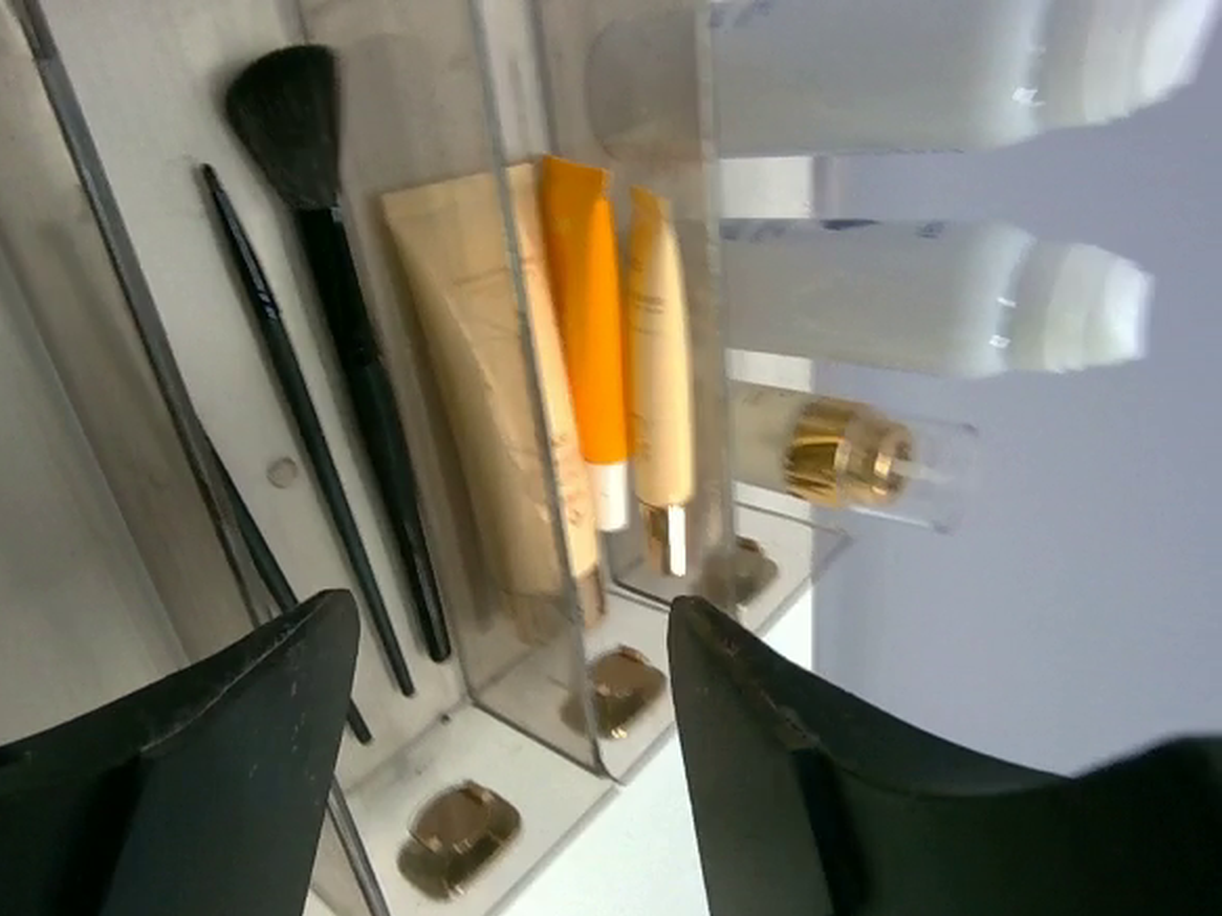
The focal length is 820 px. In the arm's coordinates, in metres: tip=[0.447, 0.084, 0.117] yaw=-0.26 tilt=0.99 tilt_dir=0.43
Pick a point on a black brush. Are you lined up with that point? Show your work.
Black brush: pixel (284, 105)
Where the gripper would land if lowered straight down: (247, 508)
Error right in the image ≈ 0.012 m
Error up in the image ≈ 0.092 m
Image right, in the arm's axes = (cos(yaw), sin(yaw)) = (cos(-0.26), sin(-0.26)) = (0.966, -0.257)
Image up, in the arm's axes = (-sin(yaw), cos(yaw)) = (0.257, 0.966)
Move = error right × image right + error up × image up = 0.012 × (0.966, -0.257) + 0.092 × (0.257, 0.966) = (0.035, 0.086) m
Target = tip + move = (0.447, 0.084) + (0.035, 0.086) = (0.482, 0.170) m
Length of the move = √(0.035² + 0.086²) = 0.093 m
Lined up (within 0.02 m)? 0.093 ≥ 0.02, so no
